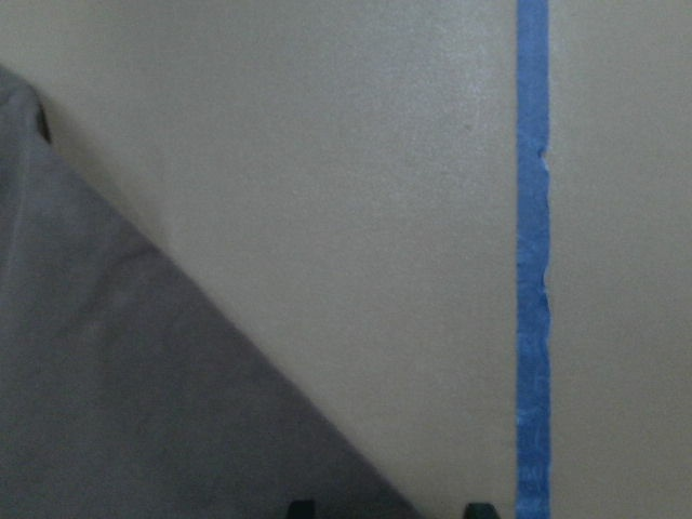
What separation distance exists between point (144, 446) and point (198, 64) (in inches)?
4.89

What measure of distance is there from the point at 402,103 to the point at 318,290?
0.066 metres

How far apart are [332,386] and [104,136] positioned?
11.1 cm

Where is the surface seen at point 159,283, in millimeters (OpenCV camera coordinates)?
(-60, 8, 160)

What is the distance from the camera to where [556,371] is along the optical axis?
151 mm

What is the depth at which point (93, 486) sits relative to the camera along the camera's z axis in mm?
154

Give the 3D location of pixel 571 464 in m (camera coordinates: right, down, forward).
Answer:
(0.066, 0.061, 0.148)

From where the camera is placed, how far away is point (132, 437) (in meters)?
0.155

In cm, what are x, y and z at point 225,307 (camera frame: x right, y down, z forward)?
(-3.9, 1.6, 15.8)

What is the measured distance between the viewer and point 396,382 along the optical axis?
0.153 meters

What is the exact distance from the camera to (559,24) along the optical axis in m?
0.161

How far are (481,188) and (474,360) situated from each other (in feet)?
0.175

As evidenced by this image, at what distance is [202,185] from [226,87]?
3.4 cm

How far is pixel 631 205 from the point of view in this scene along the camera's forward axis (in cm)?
15.4

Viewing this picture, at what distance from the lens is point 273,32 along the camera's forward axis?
6.56 inches

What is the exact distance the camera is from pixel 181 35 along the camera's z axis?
16.8cm

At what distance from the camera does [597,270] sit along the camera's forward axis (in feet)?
0.502

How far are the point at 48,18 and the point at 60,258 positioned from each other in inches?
3.31
